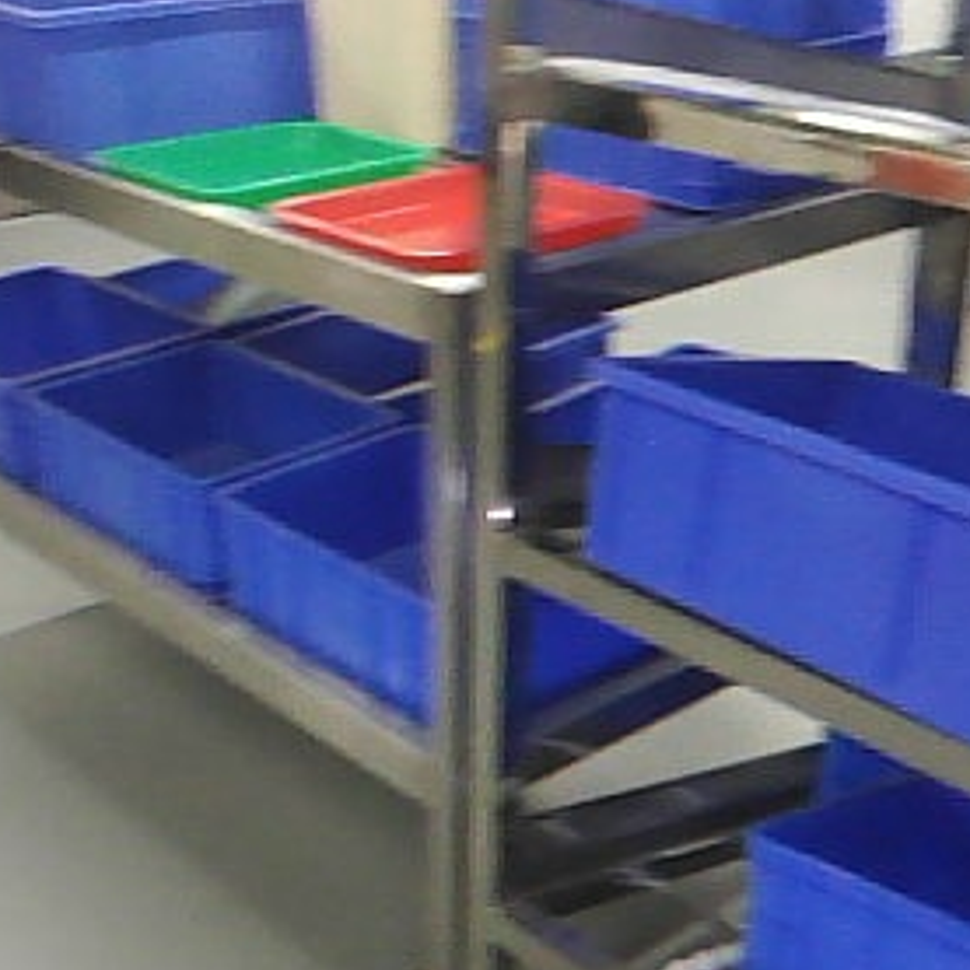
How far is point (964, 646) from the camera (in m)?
1.16
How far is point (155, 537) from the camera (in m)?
2.05
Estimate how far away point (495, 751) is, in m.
1.79
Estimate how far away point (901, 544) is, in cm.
118.1
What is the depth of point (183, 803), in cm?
234.9
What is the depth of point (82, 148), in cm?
202.4
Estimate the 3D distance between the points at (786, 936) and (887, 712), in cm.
39.6
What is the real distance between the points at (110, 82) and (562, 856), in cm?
105.5
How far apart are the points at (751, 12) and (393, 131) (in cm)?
47.2
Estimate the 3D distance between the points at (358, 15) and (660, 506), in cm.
96.1
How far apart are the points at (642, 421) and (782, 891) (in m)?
0.47
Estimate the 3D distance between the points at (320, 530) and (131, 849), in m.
0.53
